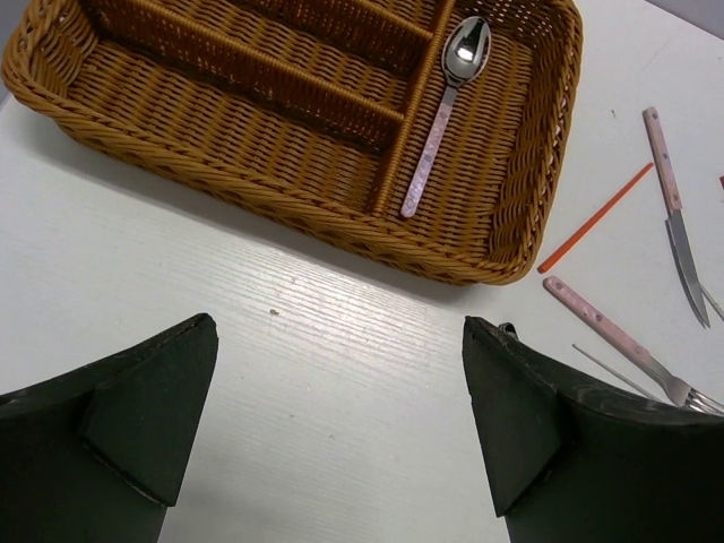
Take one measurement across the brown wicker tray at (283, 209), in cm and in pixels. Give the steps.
True size ≈ 38.6 cm
Opposite edges: (78, 142), (566, 142)
Size in the image = 566 − 78 = 488 px
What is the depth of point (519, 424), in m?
0.096
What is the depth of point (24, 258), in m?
0.319
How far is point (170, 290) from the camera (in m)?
0.335
